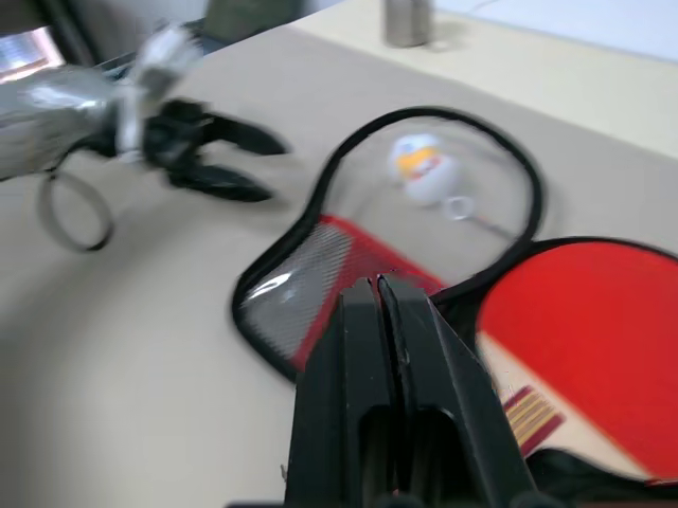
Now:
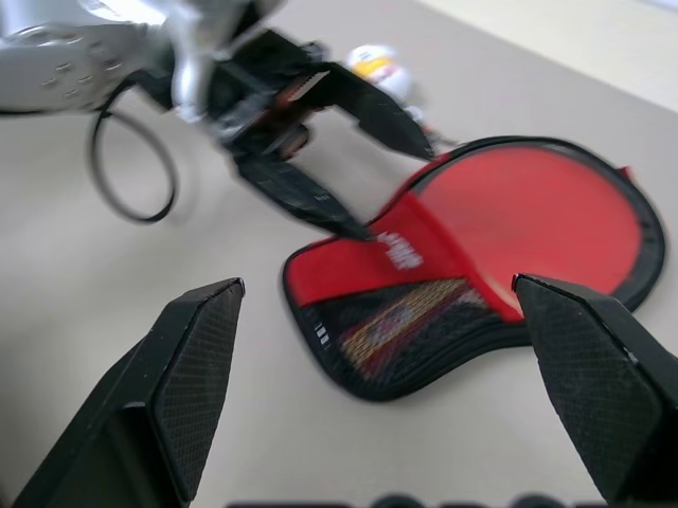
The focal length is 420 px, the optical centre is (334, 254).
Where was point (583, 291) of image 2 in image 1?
on the gripper
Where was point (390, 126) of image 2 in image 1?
moved
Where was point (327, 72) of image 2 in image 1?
moved
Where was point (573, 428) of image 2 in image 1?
on the gripper
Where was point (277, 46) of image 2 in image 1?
moved
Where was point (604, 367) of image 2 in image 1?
on the gripper
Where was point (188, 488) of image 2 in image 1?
on the gripper
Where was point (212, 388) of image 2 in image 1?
on the gripper
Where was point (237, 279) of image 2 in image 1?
on the gripper
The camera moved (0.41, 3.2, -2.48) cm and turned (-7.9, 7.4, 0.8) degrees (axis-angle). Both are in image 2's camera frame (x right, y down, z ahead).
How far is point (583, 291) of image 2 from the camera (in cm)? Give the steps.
Match in image 1: it moves with the camera, so can't triangulate
Estimated depth: about 8.3 cm
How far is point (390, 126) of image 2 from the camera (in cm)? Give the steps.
Match in image 1: it moved, so can't triangulate
Estimated depth: about 23.4 cm
